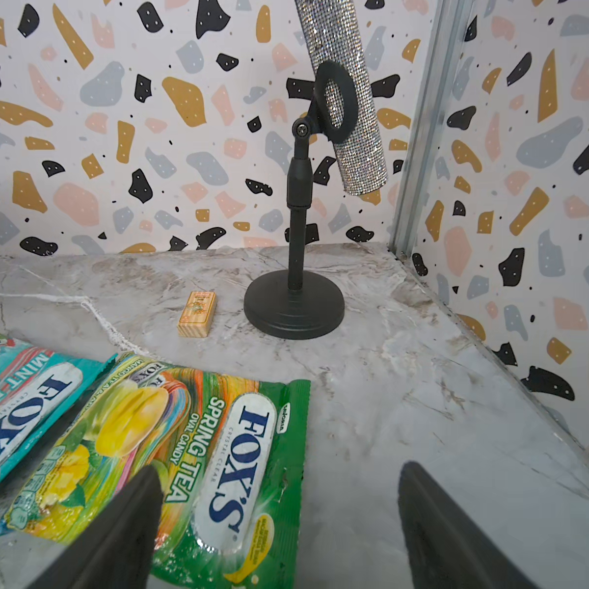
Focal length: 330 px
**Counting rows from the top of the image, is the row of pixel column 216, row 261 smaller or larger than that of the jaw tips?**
smaller

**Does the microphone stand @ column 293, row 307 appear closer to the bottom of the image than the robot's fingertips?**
no

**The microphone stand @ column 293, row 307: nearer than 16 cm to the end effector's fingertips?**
no

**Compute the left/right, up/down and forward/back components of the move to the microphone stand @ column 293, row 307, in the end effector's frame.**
1.7 cm to the right / 8.2 cm down / 24.4 cm forward

